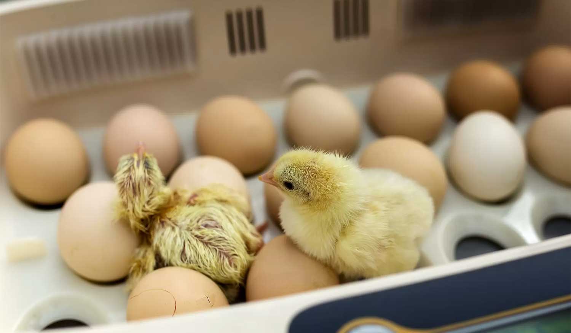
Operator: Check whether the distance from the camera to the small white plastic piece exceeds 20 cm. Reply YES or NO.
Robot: YES
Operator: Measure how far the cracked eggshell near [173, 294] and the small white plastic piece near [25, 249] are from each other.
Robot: Estimated: 11.2 cm.
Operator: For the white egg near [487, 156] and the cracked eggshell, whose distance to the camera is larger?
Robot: The white egg, it's more distant.
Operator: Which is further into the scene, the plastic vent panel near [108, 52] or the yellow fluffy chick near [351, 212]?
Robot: The plastic vent panel is further.
